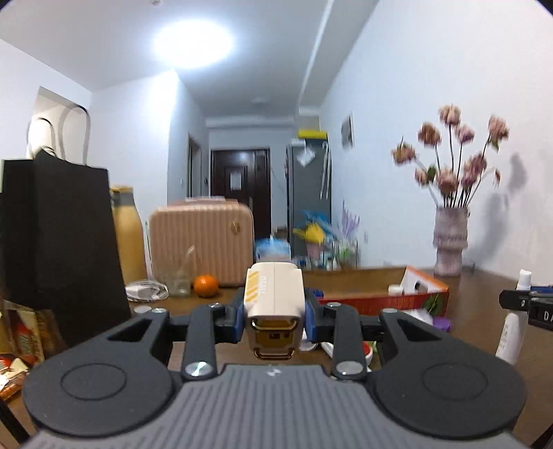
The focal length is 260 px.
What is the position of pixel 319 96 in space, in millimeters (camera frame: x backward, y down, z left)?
(-3260, -1893, -612)

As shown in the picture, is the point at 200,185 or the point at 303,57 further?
the point at 200,185

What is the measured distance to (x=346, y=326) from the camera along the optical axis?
8.7cm

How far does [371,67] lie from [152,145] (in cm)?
243.0

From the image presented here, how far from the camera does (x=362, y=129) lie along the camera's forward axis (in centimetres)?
203.3

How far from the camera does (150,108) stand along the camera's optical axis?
8.555ft

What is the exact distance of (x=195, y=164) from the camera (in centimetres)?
409.9

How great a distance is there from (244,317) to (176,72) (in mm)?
3426

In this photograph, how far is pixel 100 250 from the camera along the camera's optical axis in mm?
394

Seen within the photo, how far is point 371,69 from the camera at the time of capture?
166.4 centimetres

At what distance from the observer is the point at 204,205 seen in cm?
70.5

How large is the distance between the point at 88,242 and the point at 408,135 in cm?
156.1

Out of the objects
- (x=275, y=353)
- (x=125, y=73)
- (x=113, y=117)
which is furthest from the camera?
(x=113, y=117)

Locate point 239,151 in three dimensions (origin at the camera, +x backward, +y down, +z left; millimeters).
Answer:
(-4826, -1533, 713)

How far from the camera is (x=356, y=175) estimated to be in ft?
7.507

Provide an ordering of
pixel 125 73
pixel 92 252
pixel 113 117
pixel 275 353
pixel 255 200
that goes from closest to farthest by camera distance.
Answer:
pixel 275 353, pixel 92 252, pixel 125 73, pixel 113 117, pixel 255 200

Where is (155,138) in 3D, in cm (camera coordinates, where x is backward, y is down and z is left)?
(-264.0, -107.7, 141.1)

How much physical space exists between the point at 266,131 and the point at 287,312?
508.1 cm

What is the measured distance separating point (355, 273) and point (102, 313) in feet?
1.929

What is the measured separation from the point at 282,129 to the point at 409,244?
4.040m

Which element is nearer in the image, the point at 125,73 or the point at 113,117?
the point at 125,73

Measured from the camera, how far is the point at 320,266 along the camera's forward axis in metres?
2.654

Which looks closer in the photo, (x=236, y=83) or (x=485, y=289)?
(x=485, y=289)
